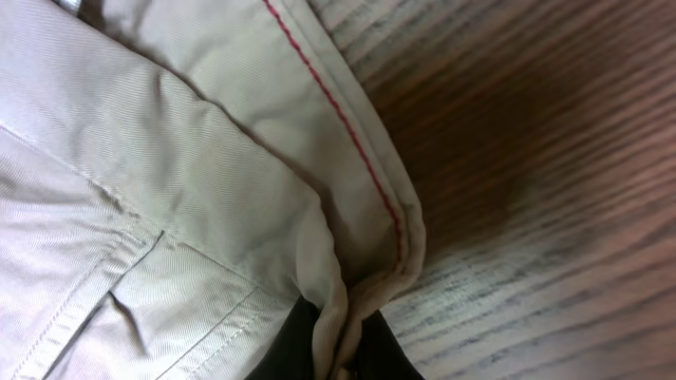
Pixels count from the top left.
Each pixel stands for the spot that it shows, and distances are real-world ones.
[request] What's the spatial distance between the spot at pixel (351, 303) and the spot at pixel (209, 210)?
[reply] 49 mm
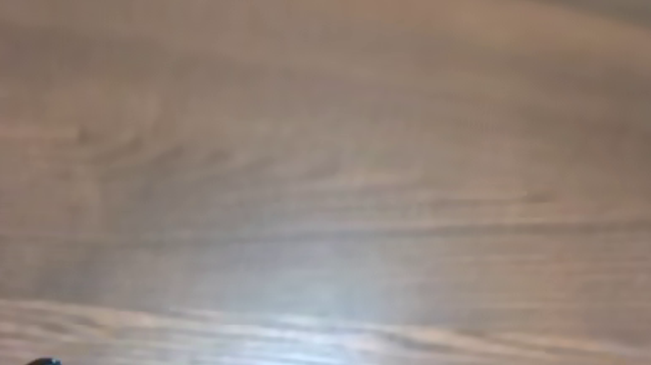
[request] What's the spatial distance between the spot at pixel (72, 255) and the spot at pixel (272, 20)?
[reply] 254 mm
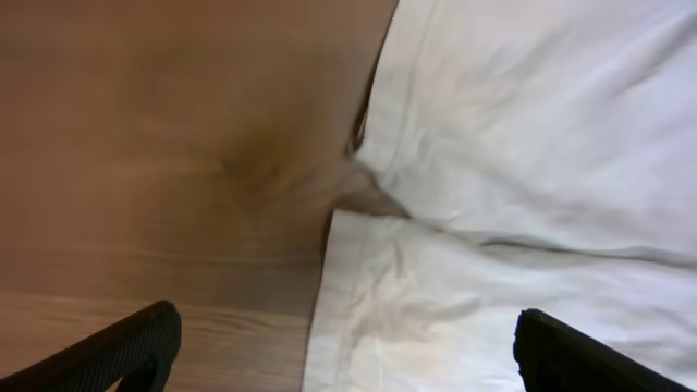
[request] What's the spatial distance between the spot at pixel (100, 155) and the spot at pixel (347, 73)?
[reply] 210 mm
